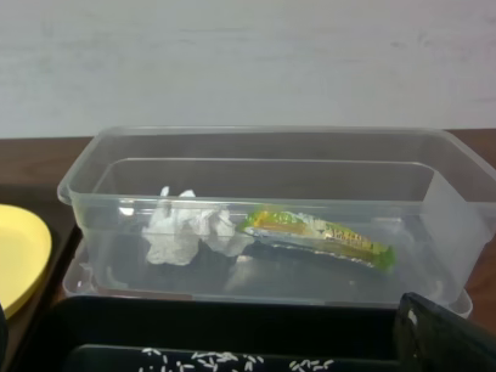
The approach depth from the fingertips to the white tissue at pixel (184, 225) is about eighteen centimetres.
